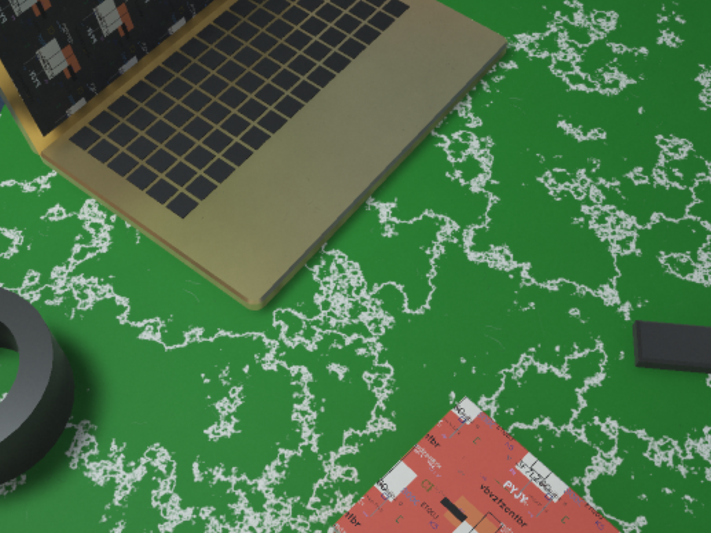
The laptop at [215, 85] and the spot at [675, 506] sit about 0.431 m from each other.
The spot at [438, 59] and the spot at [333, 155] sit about 0.124 m from each other.
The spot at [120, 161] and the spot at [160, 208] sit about 0.051 m from each other.
